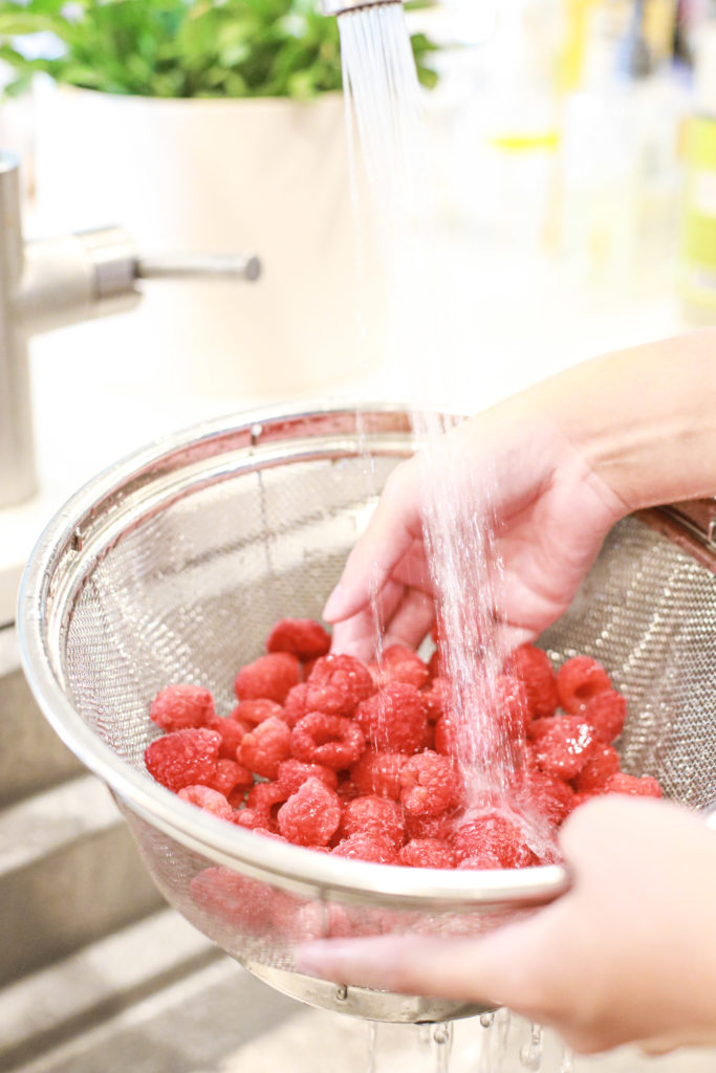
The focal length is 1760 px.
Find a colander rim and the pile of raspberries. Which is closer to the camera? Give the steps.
Colander rim: pixel (185, 813), depth: about 49.3 cm
Pile of raspberries: pixel (390, 752), depth: about 65.9 cm
Depths: 49.3 < 65.9
Closer to the camera: colander rim
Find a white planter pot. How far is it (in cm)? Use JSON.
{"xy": [217, 211], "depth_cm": 80.7}
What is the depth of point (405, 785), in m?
0.635
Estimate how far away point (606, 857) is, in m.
0.482
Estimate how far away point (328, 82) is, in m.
0.803
